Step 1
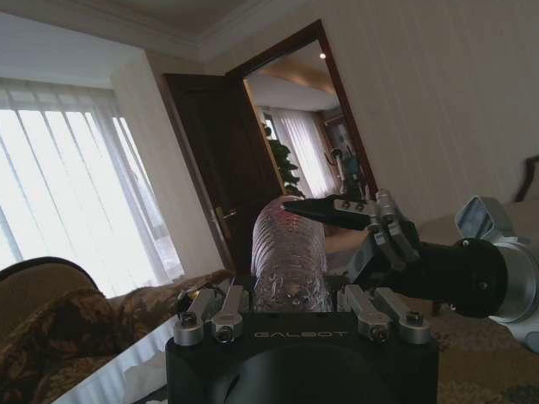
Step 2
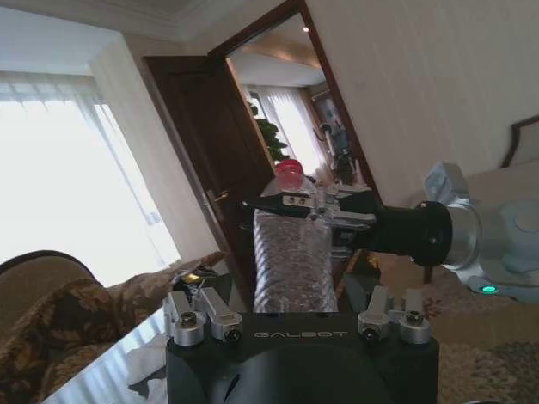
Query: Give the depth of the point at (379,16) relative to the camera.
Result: 2.28 metres
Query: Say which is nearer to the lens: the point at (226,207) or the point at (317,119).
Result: the point at (226,207)
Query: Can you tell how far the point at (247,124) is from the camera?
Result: 2.88 metres
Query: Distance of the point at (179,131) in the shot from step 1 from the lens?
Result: 2.39 metres
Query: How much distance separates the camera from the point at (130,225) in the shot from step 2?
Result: 2.96 metres
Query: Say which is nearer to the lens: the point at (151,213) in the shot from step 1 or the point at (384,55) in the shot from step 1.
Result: the point at (384,55) in the shot from step 1
